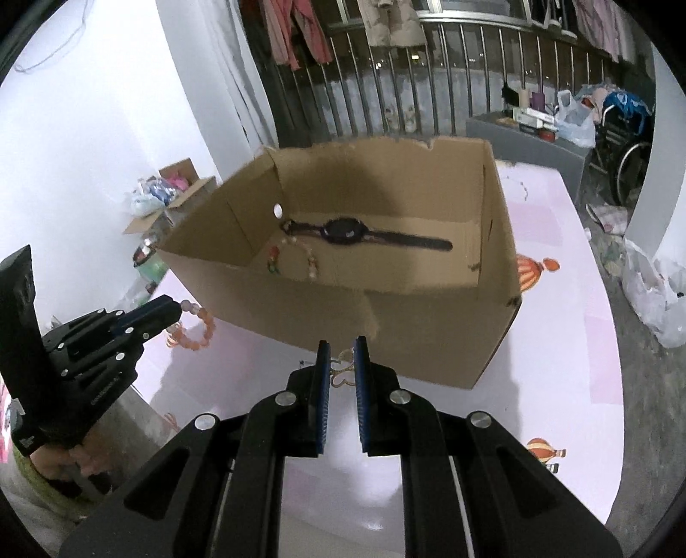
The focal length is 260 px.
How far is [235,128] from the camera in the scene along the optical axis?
1157mm

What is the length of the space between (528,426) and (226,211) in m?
0.380

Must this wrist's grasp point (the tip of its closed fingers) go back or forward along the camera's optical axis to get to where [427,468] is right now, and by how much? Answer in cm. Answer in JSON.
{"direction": "back", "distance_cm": 8.0}

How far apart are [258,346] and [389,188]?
243mm

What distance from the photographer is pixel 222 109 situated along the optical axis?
1.036 m

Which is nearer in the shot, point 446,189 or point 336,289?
point 336,289

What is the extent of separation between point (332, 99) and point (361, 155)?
2.225m

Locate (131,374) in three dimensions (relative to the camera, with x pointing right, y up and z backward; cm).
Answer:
(-13.0, -5.7, -11.9)

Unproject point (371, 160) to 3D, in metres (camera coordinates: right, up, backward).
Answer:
(0.039, 0.151, -0.296)

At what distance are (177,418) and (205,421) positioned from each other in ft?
0.717

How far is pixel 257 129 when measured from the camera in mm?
1196

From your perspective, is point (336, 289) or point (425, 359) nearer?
point (336, 289)

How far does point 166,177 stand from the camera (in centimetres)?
124.7

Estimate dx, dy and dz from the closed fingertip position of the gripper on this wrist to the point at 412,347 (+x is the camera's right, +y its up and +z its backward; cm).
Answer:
(4.3, -0.2, -2.4)

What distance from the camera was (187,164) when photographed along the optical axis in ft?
3.771

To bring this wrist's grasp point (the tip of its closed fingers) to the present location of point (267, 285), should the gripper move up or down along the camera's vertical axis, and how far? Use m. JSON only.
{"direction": "up", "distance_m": 0.035}

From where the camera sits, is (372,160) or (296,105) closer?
(372,160)

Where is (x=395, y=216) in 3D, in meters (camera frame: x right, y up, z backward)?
(0.075, 0.091, -0.343)

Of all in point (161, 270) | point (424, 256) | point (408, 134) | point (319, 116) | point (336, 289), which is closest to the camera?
point (336, 289)

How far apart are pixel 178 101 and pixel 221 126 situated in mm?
285

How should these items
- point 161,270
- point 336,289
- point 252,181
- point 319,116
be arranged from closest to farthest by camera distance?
point 336,289 < point 252,181 < point 161,270 < point 319,116

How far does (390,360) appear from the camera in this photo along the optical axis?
0.182m

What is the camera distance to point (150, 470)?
0.137 feet

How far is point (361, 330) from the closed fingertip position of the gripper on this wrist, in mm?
33

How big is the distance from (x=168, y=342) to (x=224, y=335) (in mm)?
96

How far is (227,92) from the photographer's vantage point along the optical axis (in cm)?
101.6

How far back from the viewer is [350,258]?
30.8cm
